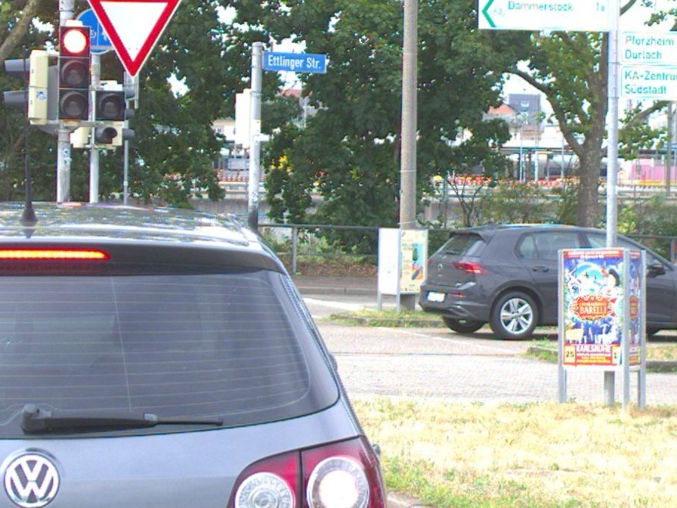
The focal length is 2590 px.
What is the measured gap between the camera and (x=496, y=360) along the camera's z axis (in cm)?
2836

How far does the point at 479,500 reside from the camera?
12533mm

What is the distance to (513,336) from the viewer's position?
33016 mm

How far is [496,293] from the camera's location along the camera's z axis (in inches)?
1273

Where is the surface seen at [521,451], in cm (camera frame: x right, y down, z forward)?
(109, 117, 1545)

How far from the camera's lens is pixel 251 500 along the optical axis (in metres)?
5.39

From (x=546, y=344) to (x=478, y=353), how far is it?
97.3 inches

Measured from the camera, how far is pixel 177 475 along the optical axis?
5.42 metres

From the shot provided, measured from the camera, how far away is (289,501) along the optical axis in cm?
547

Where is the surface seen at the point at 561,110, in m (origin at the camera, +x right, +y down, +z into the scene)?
(4.31, -2.75, 50.22)

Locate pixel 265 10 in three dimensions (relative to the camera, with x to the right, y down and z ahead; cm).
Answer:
(-130, -433, 4648)

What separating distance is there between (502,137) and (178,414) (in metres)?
42.7

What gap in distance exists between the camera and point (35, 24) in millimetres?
45811

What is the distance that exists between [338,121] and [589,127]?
189 inches

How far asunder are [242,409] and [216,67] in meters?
40.1

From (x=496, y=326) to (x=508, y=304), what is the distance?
13.4 inches

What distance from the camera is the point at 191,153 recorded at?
50.6 metres

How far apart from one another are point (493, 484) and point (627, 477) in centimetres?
109
